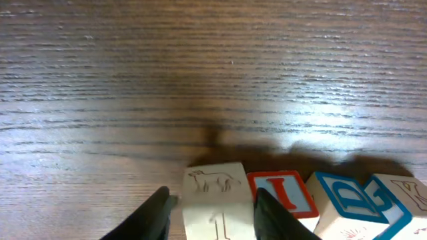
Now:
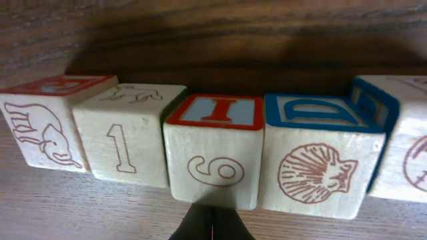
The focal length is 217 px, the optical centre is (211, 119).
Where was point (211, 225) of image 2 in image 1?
on the gripper
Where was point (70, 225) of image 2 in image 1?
out of view
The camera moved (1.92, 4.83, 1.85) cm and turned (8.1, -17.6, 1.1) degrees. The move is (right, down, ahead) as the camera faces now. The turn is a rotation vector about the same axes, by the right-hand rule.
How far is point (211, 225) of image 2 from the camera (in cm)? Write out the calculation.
In image 1: it moves with the camera, so can't triangulate
Estimated depth: about 7.1 cm
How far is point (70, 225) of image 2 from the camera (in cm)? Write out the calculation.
In image 1: out of view, so can't triangulate
Estimated depth: about 15.2 cm
